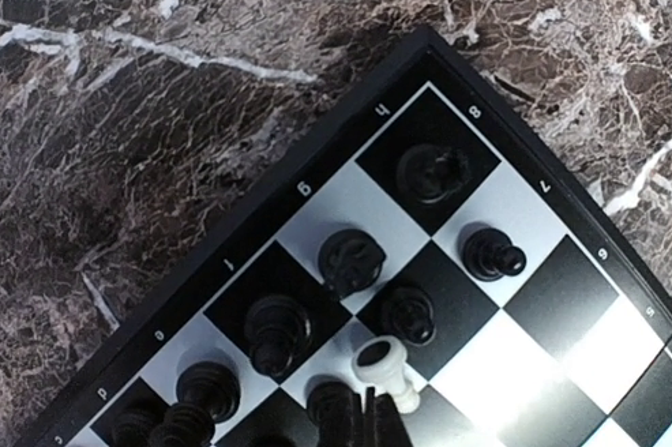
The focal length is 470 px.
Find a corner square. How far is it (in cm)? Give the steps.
Pixel: (427, 121)
Edges: (392, 122), (466, 197)
Apparent size = sqrt((466 - 392)**2 + (197 - 122)**2) = 105 px
True size ~ 3.1 cm
Distance from the camera = focal length * true size / apparent size = 470 * 3.1 / 105 = 13.9 cm
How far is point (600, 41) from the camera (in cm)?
15.8
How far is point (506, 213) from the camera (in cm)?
13.5
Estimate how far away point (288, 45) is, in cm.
15.2
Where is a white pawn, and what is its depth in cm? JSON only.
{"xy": [379, 361], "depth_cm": 11.8}
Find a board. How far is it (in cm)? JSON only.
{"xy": [563, 375], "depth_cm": 13.2}
